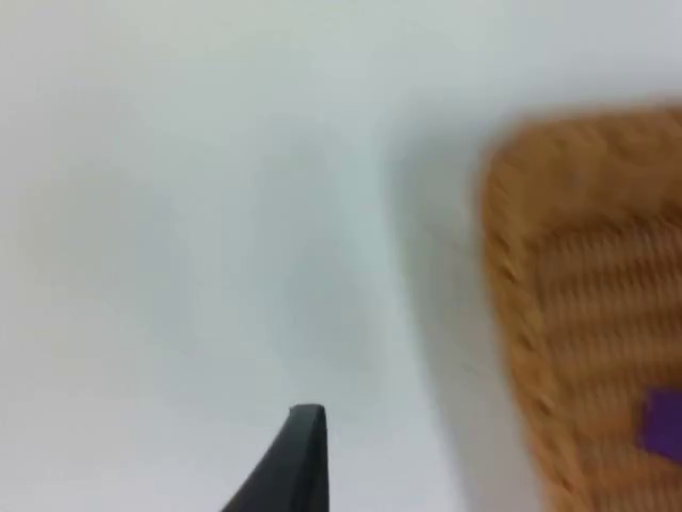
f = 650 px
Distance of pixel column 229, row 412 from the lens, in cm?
roughly 29.9 cm
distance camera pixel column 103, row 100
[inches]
roughly 12.4 in
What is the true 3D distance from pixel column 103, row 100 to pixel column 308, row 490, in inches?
roughly 9.8 in
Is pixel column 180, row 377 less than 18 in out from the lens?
yes
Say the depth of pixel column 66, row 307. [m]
roughly 0.299 m
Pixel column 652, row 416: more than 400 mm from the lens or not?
no
